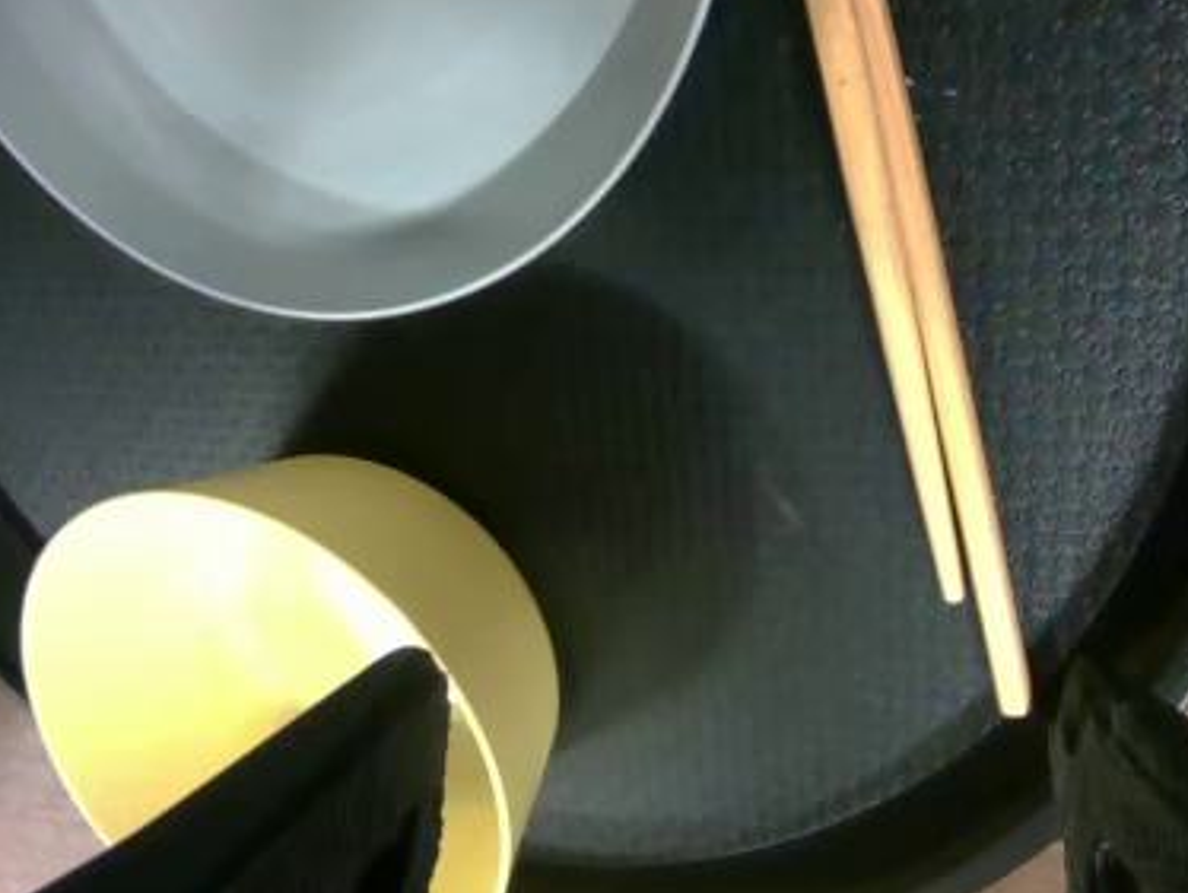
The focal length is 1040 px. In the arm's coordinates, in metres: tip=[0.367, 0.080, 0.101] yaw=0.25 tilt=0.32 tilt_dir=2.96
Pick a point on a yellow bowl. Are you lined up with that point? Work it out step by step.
Yellow bowl: at (227, 589)
Going straight down, the gripper lands at: (904, 377)
Offset right in the image ≈ -0.165 m
Offset up in the image ≈ -0.075 m
Image right, in the arm's axes = (cos(yaw), sin(yaw)) = (cos(0.25), sin(0.25)) = (0.969, 0.247)
Image up, in the arm's axes = (-sin(yaw), cos(yaw)) = (-0.247, 0.969)
Move = offset right × image right + offset up × image up = -0.165 × (0.969, 0.247) + (-0.075) × (-0.247, 0.969) = (-0.141, -0.113) m
Goal = tip + move = (0.367, 0.080) + (-0.141, -0.113) = (0.226, -0.033) m
Length of the move = √((-0.141)² + (-0.113)²) = 0.181 m
Lined up (within 0.02 m)? 0.181 ≥ 0.02, so no
